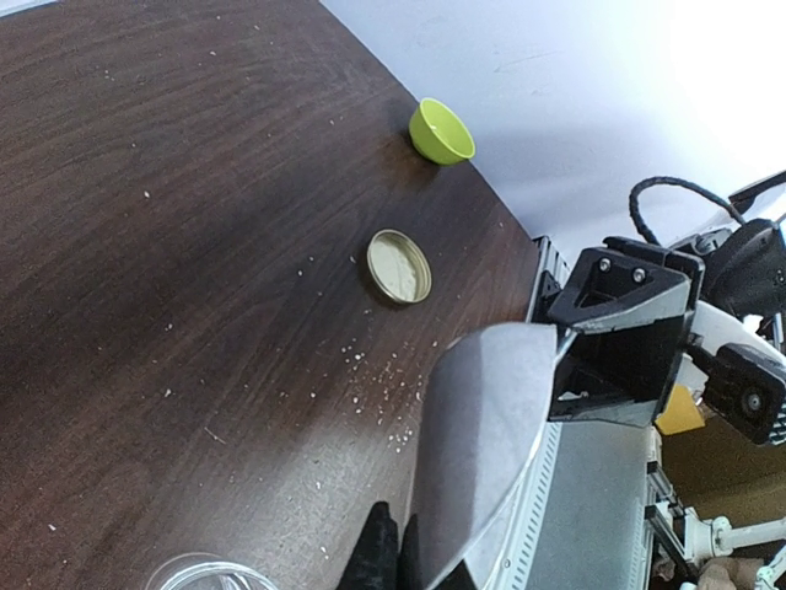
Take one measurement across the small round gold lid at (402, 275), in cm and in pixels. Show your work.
Actual span ~ 8.8 cm
Edges: (380, 230), (416, 302)
Apparent span = sqrt((416 - 380)**2 + (302 - 230)**2) = 80 px
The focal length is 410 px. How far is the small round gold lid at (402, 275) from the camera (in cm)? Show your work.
Depth = focal length * actual span / apparent span = 410 * 8.8 / 80 = 45.1 cm
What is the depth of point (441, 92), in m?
0.690
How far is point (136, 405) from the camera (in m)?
0.227
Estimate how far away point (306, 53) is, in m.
0.503
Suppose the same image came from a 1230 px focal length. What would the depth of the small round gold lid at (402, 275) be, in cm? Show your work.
Depth = focal length * actual span / apparent span = 1230 * 8.8 / 80 = 135.3 cm
